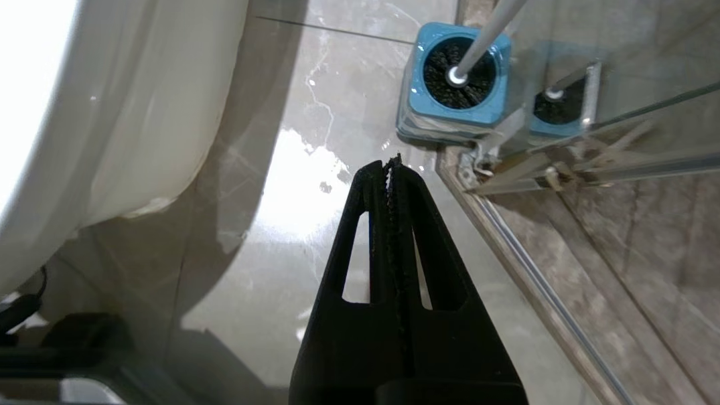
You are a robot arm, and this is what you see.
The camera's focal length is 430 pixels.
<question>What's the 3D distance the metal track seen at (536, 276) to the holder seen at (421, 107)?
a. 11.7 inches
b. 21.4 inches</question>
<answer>a.</answer>
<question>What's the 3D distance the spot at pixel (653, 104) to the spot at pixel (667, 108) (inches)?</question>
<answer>0.5 inches</answer>
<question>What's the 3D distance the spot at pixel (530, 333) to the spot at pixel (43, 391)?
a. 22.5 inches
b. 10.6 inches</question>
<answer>a.</answer>
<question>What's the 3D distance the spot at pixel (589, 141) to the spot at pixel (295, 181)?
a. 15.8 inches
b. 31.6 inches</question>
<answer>a.</answer>
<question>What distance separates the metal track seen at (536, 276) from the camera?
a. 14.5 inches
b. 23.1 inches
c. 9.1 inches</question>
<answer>b.</answer>
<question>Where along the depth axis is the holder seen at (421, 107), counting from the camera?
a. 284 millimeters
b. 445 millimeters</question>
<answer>b.</answer>
